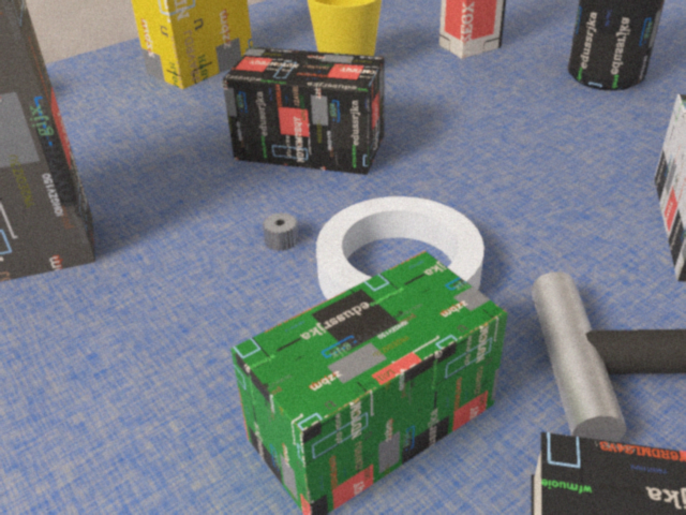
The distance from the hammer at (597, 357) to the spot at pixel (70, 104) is 54.3 cm.
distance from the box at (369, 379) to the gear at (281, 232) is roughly 19.9 cm
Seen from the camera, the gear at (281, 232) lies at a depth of 50.0 cm.
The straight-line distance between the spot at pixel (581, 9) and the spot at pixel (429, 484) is 48.3 cm.
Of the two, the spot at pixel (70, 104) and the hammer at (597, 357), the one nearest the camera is the hammer at (597, 357).
